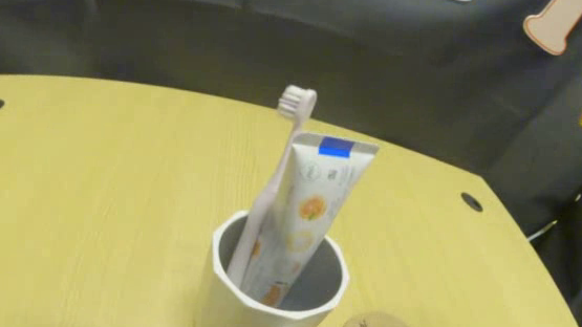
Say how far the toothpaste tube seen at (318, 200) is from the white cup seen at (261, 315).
About 71 millimetres
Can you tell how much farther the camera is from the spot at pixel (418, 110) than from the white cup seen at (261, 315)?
About 476 millimetres
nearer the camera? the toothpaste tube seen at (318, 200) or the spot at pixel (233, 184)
The toothpaste tube seen at (318, 200)
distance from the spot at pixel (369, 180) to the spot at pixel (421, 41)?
About 313 millimetres
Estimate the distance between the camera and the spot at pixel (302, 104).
About 179 millimetres
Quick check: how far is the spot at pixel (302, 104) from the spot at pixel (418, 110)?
About 508 millimetres
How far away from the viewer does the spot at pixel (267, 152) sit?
About 466 millimetres
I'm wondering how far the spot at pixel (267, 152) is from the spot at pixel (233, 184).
About 109 millimetres
